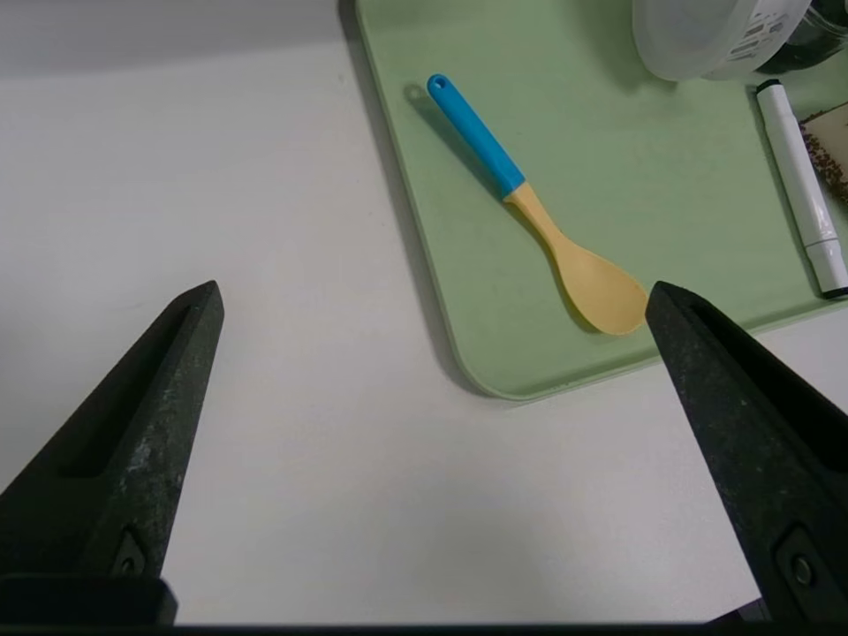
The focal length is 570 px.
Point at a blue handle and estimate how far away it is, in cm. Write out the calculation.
Location: (453, 104)
Edge pixels: (434, 75), (514, 189)
Size in the image = sqrt((514 - 434)**2 + (189 - 75)**2) = 139 px
Physical size ~ 7.8 cm
Depth = focal length * physical size / size in the image = 570 * 7.8 / 139 = 32.0 cm
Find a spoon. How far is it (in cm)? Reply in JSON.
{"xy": [606, 294], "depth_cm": 32.8}
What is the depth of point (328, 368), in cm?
29.2
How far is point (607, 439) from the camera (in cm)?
31.8
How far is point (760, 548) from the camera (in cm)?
8.5
